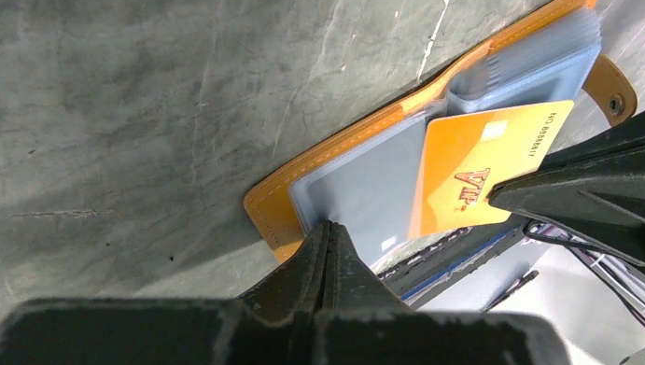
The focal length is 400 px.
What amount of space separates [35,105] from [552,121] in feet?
0.505

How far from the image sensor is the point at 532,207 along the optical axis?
0.577ft

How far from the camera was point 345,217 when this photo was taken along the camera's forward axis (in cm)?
15.4

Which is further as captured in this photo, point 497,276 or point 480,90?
point 497,276

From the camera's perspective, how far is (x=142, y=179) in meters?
0.096

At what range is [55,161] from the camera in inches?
3.18

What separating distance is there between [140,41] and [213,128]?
0.089 ft

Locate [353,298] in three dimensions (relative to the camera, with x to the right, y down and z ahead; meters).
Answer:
(0.006, 0.023, 0.080)

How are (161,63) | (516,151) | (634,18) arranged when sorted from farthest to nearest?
(634,18) → (516,151) → (161,63)

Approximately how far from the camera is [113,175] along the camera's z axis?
0.090 m

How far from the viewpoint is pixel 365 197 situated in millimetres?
152

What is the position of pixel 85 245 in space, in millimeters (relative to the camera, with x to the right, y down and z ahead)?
(-56, 15, 99)

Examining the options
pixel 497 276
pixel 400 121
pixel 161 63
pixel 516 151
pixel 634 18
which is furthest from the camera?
pixel 497 276

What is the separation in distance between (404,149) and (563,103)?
60 millimetres

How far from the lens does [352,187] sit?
143 mm

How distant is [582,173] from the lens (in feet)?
0.510

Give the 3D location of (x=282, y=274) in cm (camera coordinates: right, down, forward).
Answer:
(-0.9, 2.2, 9.5)

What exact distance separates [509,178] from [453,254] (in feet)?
0.567

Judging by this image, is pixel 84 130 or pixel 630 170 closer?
pixel 84 130

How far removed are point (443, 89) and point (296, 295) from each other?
0.091 m

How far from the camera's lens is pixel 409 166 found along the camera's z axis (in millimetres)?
153

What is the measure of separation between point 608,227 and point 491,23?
11.2 centimetres

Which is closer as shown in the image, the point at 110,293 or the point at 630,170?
the point at 110,293
